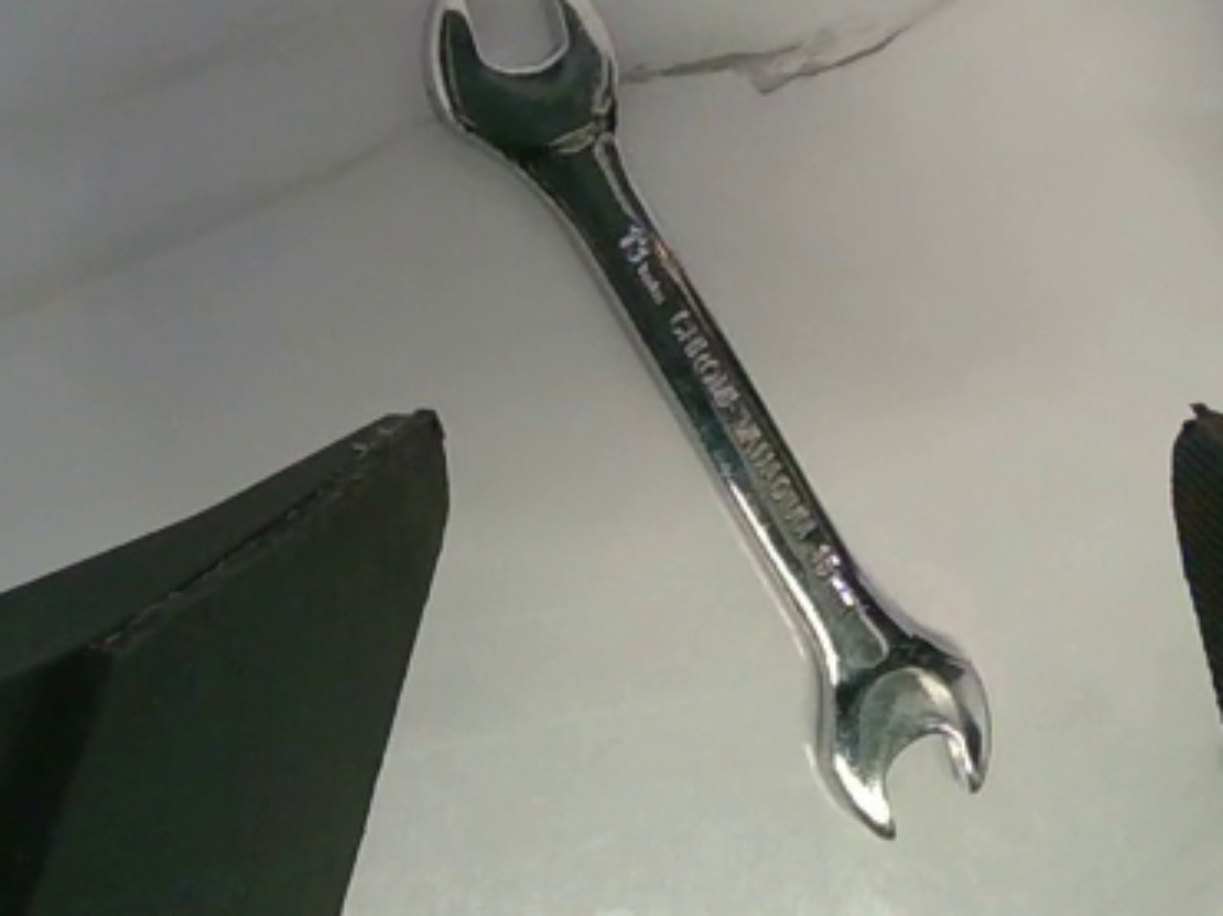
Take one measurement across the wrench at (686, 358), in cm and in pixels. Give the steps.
Actual size ≈ 12.9 cm
Opposite edges: (522, 71), (908, 745)
Size in pixels = √((908 - 522)² + (745 - 71)²) = 777 px
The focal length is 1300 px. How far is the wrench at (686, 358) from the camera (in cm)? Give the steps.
Distance from the camera = focal length × actual size / size in pixels = 1300 × 12.9 / 777 = 21.6 cm
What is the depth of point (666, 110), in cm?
21.0
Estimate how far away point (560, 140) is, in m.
0.20
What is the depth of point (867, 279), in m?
0.23
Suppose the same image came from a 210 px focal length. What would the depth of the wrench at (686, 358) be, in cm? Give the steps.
Distance from the camera = focal length × actual size / size in pixels = 210 × 12.9 / 777 = 3.5 cm
